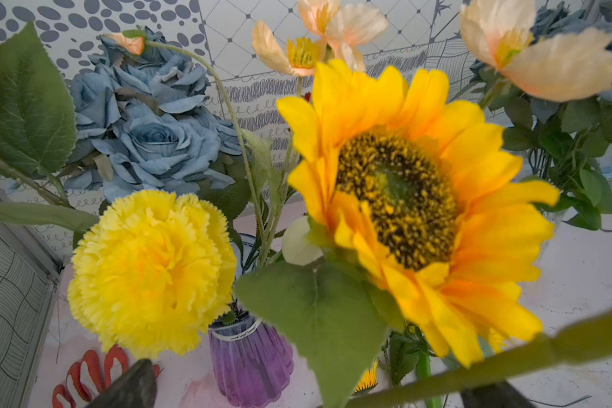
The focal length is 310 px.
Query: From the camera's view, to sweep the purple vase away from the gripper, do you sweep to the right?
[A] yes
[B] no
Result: B
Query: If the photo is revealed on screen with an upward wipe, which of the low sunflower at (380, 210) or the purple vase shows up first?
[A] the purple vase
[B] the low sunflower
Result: A
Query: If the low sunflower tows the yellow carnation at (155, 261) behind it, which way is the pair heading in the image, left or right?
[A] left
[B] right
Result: B
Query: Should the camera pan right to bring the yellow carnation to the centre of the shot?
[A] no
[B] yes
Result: A
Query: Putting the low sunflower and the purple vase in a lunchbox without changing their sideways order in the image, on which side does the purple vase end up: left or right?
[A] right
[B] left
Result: B
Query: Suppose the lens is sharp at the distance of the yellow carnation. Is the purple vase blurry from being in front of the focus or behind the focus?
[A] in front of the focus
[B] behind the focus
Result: B
